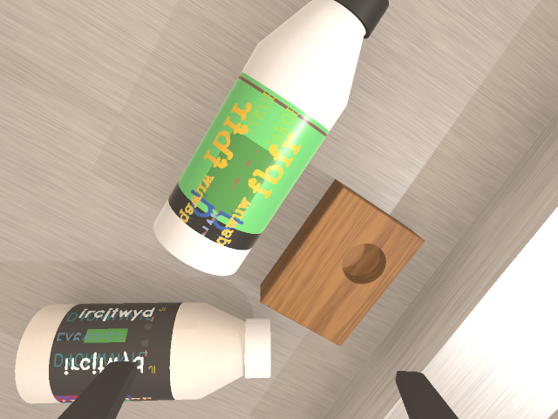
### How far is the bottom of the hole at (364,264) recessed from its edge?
0.9 centimetres.

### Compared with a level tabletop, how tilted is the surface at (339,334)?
0 deg.

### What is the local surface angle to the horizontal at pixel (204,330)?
63 deg.

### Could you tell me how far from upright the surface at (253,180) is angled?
80 deg.

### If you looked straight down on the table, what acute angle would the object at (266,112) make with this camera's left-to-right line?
57 deg.

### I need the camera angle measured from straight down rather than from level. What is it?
17 deg.

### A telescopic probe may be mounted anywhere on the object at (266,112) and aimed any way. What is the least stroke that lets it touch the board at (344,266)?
2.2 centimetres.

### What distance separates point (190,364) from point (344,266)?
9.3 centimetres.

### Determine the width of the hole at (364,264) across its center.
2.3 centimetres.

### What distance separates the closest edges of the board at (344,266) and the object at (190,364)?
0.6 centimetres.

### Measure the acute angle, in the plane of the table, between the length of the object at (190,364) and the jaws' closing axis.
2 deg.

